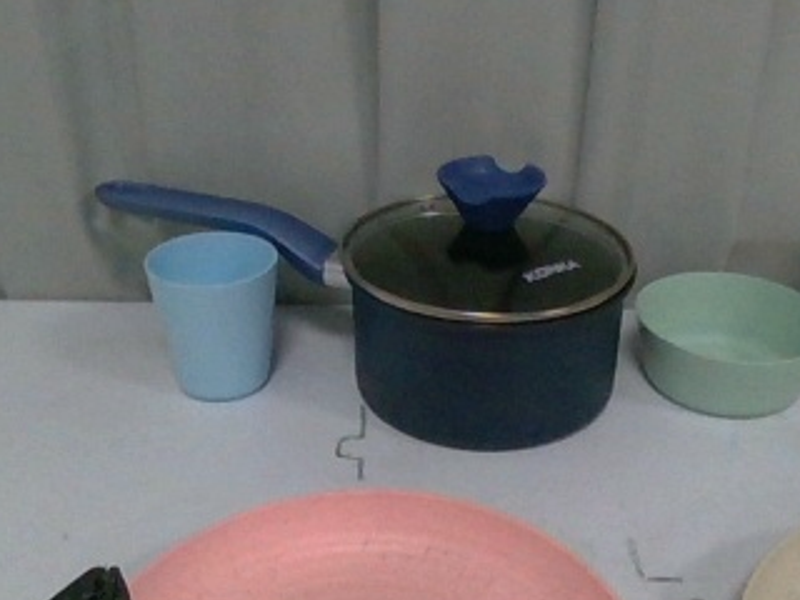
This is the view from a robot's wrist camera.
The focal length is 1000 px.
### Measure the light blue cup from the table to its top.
0.085 m

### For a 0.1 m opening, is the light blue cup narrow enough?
Yep

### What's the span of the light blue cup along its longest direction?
0.103 m

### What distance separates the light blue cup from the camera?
0.559 m

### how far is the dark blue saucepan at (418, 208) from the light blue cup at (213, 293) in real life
0.137 m

